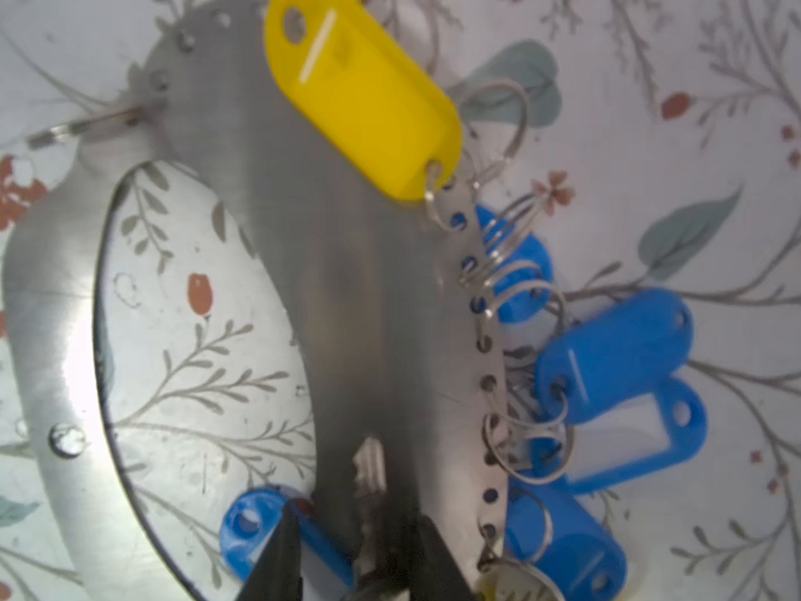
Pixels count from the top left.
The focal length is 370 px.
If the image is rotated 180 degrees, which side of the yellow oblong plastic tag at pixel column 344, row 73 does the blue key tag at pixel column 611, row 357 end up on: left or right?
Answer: left
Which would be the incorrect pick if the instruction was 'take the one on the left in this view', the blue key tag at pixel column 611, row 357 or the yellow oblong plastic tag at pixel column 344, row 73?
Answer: the blue key tag
